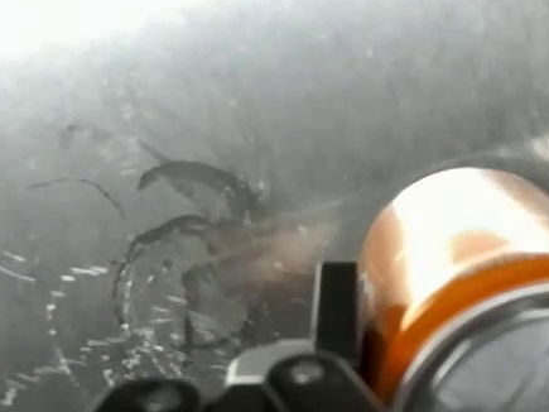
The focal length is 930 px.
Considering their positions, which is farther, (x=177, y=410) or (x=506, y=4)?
(x=506, y=4)

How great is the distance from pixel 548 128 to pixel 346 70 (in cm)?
5.0

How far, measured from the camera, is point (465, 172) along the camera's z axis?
0.217 meters

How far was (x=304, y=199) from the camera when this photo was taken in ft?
0.738

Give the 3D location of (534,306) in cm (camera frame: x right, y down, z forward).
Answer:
(3.6, 1.4, 12.4)

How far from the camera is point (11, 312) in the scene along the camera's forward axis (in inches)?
9.24

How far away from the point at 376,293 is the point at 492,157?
0.075 m

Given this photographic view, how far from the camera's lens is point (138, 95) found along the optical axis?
227 mm

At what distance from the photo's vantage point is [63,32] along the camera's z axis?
228 millimetres

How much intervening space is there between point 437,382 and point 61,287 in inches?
5.16

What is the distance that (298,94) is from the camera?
223mm

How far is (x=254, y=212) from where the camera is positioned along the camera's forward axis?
0.743 feet

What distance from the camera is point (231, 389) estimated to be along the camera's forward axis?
12.7cm

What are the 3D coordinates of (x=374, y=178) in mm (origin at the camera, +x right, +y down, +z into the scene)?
(24, -7, 224)

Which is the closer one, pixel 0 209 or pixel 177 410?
pixel 177 410

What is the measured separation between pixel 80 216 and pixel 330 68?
2.79 inches

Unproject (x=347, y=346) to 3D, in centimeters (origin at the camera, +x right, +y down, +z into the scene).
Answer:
(1.1, 2.0, 13.3)

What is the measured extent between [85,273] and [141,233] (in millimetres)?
17

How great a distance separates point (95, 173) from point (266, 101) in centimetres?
4.6

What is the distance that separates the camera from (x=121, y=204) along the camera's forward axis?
0.230 m
